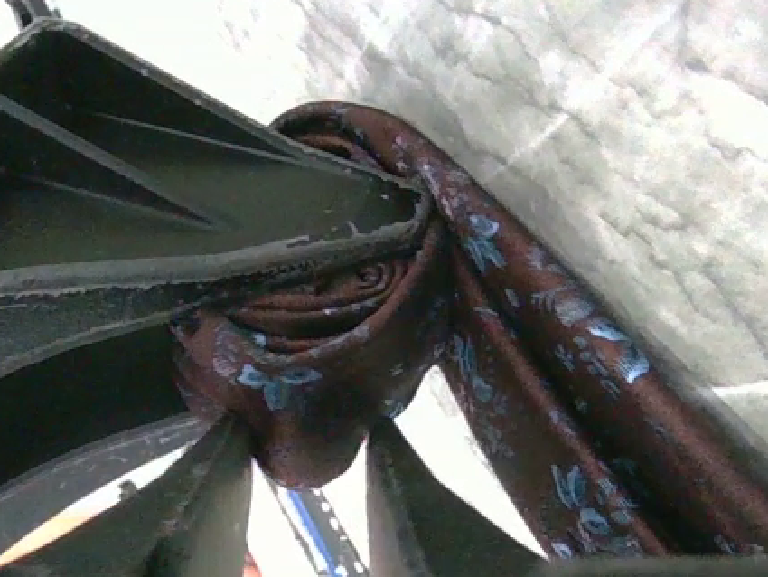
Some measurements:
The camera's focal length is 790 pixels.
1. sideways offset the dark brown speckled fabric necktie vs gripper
right 0.047 m
